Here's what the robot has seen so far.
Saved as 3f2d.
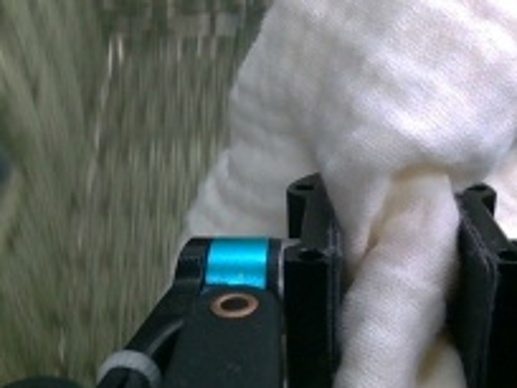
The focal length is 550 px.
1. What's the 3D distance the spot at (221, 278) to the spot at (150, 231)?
As the crow flies, the spot at (221, 278) to the spot at (150, 231) is 17.2 centimeters.
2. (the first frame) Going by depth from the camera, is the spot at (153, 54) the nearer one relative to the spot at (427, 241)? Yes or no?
no
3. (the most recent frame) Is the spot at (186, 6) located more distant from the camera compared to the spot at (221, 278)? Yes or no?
yes
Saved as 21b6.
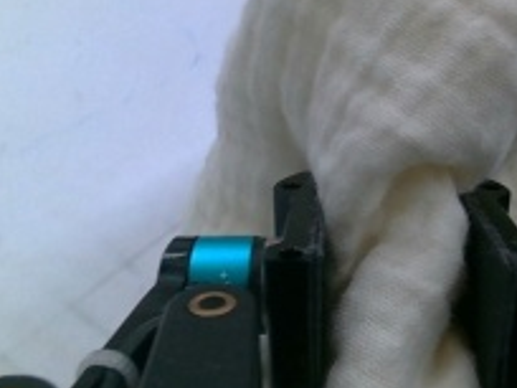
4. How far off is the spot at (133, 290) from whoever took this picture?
The spot at (133, 290) has a depth from the camera of 16.1 centimeters.
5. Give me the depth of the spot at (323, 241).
Looking through the camera, the spot at (323, 241) is about 8.3 centimeters away.
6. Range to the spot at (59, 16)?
In camera coordinates, the spot at (59, 16) has a depth of 26.4 centimeters.
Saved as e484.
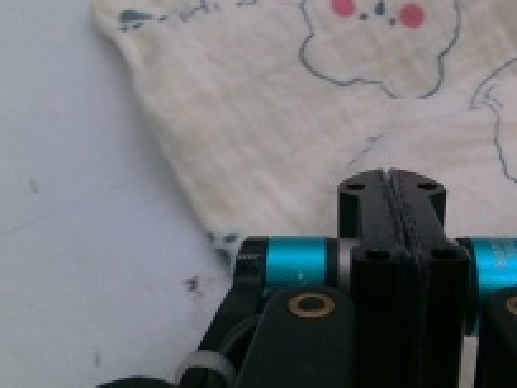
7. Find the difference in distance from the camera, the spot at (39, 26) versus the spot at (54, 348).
The range offset of the spot at (39, 26) beyond the spot at (54, 348) is 7.2 centimeters.
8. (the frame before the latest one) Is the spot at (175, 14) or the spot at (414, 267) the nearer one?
Comparing how far the spot at (175, 14) and the spot at (414, 267) are from the camera, the nearer is the spot at (414, 267).
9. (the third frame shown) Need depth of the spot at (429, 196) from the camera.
The distance between the camera and the spot at (429, 196) comes out to 9.5 centimeters.
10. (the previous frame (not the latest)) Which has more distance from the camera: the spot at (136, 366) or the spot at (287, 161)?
Of the spot at (287, 161) and the spot at (136, 366), the more distant from the viewpoint is the spot at (287, 161).
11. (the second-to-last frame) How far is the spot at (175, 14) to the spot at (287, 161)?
The distance from the spot at (175, 14) to the spot at (287, 161) is 19.4 centimeters.
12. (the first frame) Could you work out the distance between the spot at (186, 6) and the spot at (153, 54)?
Between the spot at (186, 6) and the spot at (153, 54), the distance is 3.2 centimeters.
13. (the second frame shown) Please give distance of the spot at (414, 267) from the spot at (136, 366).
The 3D distance between the spot at (414, 267) and the spot at (136, 366) comes to 4.3 centimeters.
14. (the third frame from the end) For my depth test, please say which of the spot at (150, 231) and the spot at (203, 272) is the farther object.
Of the spot at (150, 231) and the spot at (203, 272), the one sitting further away is the spot at (150, 231).
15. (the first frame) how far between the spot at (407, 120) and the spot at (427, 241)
Going straight from the spot at (407, 120) to the spot at (427, 241) covers 2.0 centimeters.
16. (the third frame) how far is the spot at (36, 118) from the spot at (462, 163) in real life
From the spot at (462, 163) to the spot at (36, 118) it is 13.0 centimeters.
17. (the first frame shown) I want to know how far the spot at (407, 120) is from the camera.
The spot at (407, 120) lies at roughly 8.5 centimeters from the camera.
